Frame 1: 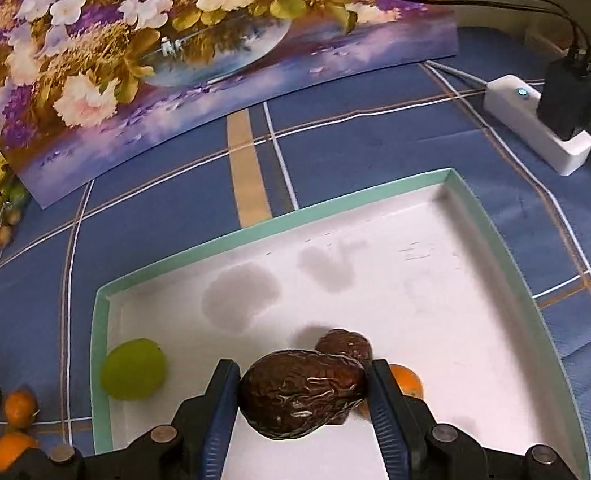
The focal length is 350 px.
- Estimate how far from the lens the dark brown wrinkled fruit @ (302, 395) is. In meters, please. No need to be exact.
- 0.10m
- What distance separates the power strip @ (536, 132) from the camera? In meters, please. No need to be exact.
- 0.25m
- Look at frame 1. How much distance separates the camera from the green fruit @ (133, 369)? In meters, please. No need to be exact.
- 0.20m
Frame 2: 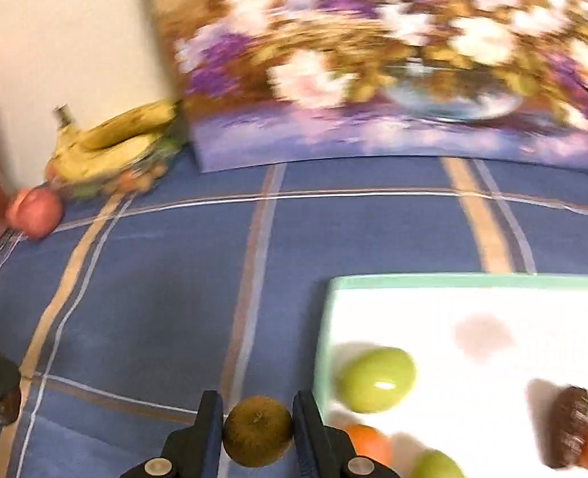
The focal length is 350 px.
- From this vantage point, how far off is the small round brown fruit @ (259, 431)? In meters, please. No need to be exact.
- 0.10m
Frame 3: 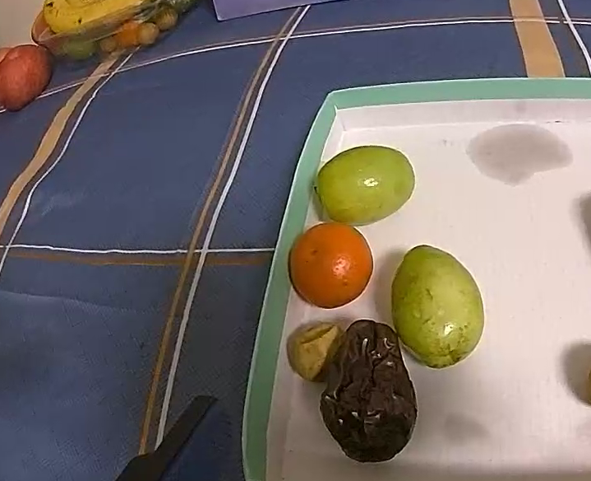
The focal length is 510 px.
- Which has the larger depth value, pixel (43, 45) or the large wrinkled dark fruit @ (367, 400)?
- Pixel (43, 45)
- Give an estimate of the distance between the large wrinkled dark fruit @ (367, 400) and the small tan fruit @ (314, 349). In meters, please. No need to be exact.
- 0.04m
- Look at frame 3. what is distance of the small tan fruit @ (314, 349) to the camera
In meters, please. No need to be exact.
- 0.21m
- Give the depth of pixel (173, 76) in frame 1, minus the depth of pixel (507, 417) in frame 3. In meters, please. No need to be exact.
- 0.15m
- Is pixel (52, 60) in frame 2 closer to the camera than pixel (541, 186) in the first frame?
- No
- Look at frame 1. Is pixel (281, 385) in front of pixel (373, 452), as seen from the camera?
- Yes
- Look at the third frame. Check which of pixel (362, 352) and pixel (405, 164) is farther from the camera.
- Pixel (405, 164)
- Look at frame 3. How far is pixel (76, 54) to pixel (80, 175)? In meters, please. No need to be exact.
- 0.24m
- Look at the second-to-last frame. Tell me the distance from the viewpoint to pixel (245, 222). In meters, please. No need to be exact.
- 0.34m
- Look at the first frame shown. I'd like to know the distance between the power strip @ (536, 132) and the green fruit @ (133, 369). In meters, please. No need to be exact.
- 0.38m
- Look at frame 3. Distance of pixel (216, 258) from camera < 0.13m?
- No
